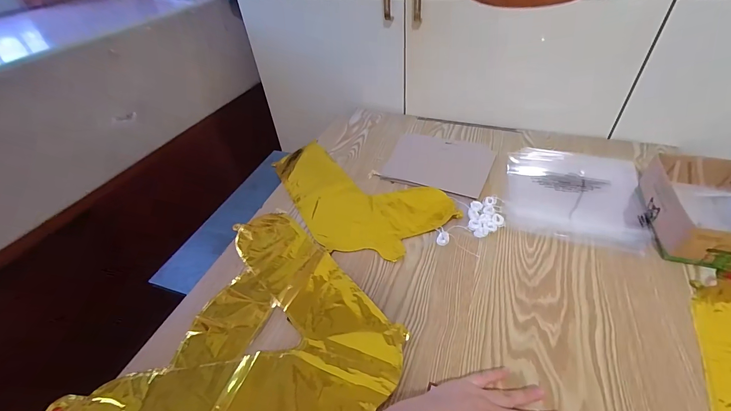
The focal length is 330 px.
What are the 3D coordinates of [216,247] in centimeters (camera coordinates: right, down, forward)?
(-27.3, 7.7, 60.3)

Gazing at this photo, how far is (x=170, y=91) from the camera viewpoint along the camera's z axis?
0.947m

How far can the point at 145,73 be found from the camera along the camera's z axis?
85.5 centimetres

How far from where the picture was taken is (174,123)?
3.271 feet

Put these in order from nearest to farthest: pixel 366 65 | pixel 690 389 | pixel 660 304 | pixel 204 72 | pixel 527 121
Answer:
pixel 690 389 → pixel 660 304 → pixel 527 121 → pixel 204 72 → pixel 366 65

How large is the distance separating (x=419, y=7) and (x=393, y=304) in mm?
593

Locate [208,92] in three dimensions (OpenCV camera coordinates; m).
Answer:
(-0.504, -0.364, 1.059)

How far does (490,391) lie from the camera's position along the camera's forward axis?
0.352 meters

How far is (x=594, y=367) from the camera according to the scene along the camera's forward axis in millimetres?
384

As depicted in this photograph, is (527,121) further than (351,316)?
Yes

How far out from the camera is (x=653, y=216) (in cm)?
53.2

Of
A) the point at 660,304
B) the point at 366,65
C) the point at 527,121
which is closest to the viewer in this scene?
the point at 660,304

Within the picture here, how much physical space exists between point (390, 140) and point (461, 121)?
18.8cm

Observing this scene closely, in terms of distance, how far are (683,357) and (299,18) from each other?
1.161 metres

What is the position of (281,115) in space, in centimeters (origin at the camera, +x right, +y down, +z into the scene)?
(-29.1, -31.0, 114.0)

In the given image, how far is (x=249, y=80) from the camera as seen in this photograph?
117.2 centimetres

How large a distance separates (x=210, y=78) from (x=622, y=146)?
3.721 ft

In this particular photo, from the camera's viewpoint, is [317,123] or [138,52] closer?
[138,52]

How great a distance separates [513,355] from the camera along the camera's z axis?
400 mm

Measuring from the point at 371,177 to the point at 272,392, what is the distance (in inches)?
16.40

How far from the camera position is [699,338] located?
398mm

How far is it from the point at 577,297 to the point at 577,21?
0.494m

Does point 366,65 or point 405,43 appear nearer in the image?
point 405,43
